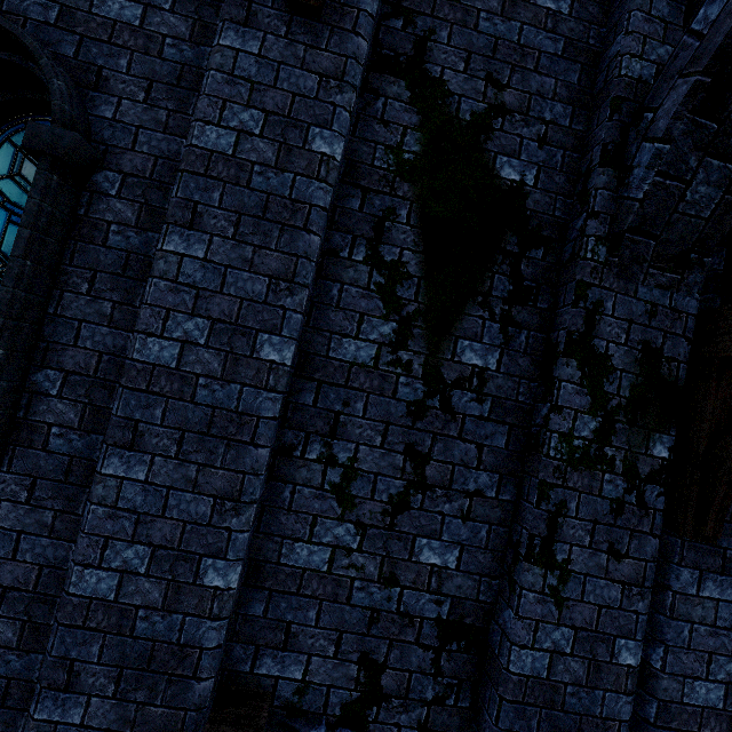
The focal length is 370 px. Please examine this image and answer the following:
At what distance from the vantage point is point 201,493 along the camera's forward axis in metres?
2.36

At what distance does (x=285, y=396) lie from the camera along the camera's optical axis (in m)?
2.65

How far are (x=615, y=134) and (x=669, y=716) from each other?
423cm

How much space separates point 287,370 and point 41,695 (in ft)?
8.05

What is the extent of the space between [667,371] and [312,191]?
9.47ft

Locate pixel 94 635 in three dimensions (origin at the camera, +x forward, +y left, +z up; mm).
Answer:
(2264, 1680, -1666)

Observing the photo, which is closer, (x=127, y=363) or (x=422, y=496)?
(x=127, y=363)

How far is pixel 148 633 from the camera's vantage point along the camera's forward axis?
2.29 metres

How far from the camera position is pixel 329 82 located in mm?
2582

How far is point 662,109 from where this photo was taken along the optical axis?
2.49m

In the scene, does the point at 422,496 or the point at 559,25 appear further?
the point at 559,25

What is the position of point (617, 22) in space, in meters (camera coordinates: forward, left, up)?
(2.98, -2.05, 2.80)

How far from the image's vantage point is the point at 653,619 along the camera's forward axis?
2684 mm

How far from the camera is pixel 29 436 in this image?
255 cm

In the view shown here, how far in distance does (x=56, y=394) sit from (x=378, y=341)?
2316 millimetres

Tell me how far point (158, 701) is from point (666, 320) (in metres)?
4.31

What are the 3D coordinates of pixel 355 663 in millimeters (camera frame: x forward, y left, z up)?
(2676, 79, -2178)

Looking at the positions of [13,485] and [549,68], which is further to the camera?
[549,68]

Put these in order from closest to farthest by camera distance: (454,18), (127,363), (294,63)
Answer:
(127,363) < (294,63) < (454,18)

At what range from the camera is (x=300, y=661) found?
2643mm

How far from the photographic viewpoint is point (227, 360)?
242 cm

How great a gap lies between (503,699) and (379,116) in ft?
14.3

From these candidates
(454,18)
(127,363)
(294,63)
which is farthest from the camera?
(454,18)
